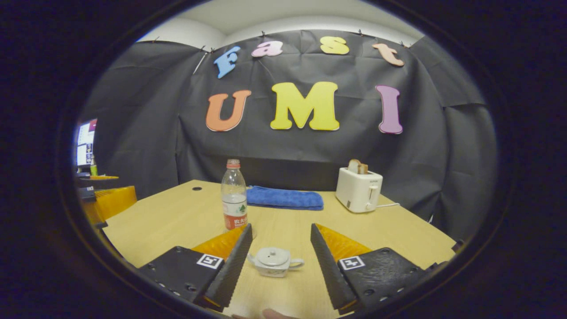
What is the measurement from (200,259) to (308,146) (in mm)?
760

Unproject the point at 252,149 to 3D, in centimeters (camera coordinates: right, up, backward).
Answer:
(-17.2, 16.6, -84.2)

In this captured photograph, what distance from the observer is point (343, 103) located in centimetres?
67.0

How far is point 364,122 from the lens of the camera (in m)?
0.649

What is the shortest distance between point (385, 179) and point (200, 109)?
1321mm

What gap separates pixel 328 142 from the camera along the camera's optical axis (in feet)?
2.398

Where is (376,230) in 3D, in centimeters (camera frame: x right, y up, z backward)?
(30.2, -20.6, -35.9)

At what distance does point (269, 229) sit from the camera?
1.318 feet

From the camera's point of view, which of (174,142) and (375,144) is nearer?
(375,144)

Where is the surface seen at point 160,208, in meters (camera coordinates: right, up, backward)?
(-0.490, -0.158, -0.417)

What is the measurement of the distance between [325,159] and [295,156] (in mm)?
164

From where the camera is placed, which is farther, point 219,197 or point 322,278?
point 219,197

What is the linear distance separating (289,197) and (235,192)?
33.2 centimetres

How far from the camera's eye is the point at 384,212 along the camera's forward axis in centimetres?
48.2

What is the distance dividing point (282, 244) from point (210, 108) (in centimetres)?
103.5

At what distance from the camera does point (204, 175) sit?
3.071 ft

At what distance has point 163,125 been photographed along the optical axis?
0.747 metres

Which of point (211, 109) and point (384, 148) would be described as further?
point (211, 109)

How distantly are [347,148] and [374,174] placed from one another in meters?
0.257

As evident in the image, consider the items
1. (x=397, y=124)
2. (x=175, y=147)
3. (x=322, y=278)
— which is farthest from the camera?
(x=175, y=147)

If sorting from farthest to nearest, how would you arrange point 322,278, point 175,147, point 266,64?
point 175,147
point 266,64
point 322,278

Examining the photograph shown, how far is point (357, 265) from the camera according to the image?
59 millimetres

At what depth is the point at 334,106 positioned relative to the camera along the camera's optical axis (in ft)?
2.258
